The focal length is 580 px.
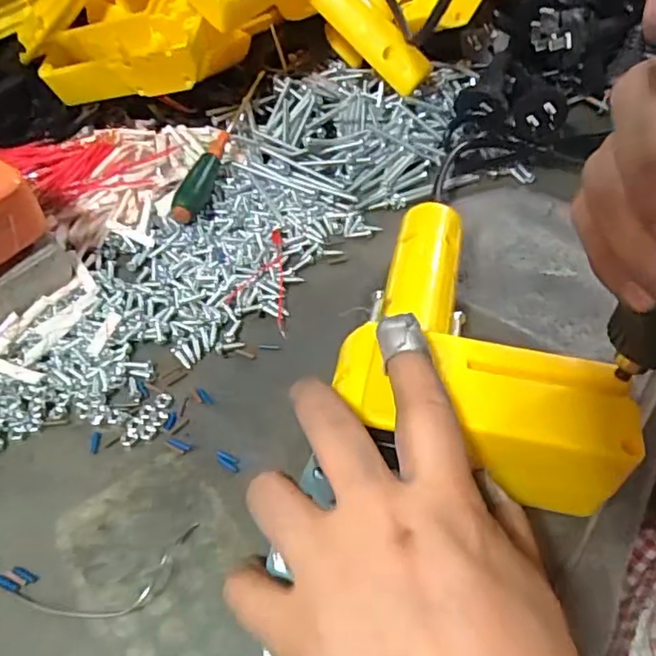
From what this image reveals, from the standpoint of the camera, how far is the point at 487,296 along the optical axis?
12.17 inches

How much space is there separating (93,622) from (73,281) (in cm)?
17.6

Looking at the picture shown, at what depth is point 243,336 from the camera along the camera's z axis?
0.295m

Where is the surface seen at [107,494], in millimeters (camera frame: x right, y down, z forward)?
(-92, 70, 246)

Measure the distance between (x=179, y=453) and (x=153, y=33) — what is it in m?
0.298

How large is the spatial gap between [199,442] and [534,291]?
0.191 m

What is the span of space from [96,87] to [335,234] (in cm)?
19.6

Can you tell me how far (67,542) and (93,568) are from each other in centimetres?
1.8

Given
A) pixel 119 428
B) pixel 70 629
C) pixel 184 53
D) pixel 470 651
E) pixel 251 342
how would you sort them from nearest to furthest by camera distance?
pixel 470 651 < pixel 70 629 < pixel 119 428 < pixel 251 342 < pixel 184 53

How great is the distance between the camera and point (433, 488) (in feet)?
0.557

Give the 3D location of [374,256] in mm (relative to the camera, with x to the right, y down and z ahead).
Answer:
(27, -40, 326)

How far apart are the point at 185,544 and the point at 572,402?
0.518 feet

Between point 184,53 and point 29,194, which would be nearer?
point 29,194

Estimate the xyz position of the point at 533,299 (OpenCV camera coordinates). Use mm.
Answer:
(111, -15, 306)

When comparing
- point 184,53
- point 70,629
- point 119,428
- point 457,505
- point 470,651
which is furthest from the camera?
point 184,53

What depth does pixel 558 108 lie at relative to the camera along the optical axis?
0.379 meters

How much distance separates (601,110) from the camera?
41.9 centimetres

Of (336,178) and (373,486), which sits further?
(336,178)

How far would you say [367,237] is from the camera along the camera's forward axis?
337 mm

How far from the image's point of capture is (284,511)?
0.182 meters

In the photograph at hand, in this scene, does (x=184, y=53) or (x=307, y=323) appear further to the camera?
(x=184, y=53)

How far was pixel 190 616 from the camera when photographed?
21.2 cm

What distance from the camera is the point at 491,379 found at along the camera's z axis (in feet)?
0.704
